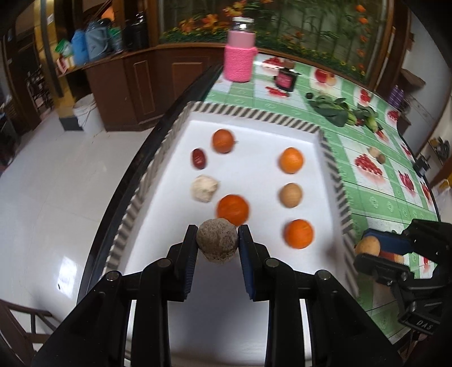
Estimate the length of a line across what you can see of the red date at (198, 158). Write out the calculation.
Actual size ≈ 2.7 cm
Edge pixels: (197, 148), (200, 169)
Size in pixels = √((200 - 197)² + (169 - 148)²) = 21 px
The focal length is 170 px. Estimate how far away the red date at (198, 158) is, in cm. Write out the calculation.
Distance from the camera = focal length × actual size / size in pixels = 170 × 2.7 / 21 = 21.9 cm
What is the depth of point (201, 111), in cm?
26.1
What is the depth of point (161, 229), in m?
0.17
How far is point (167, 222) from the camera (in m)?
0.17
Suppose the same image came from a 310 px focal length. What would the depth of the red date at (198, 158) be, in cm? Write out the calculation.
Distance from the camera = focal length × actual size / size in pixels = 310 × 2.7 / 21 = 39.9 cm
